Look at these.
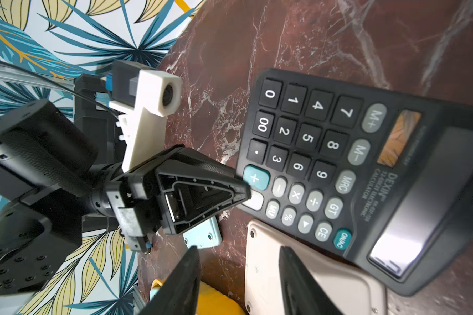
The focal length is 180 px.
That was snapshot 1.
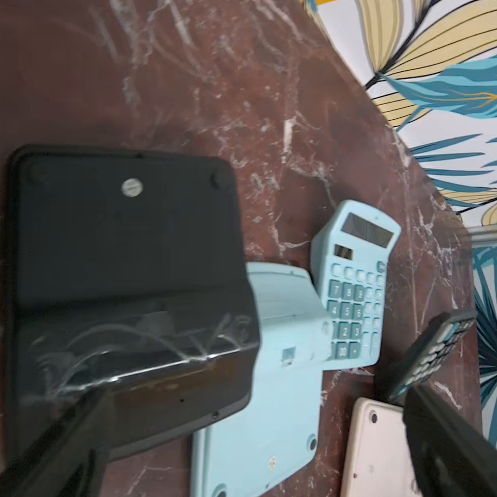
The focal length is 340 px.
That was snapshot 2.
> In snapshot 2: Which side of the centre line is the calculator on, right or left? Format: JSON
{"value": "right"}
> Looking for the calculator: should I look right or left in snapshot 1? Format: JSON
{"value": "right"}
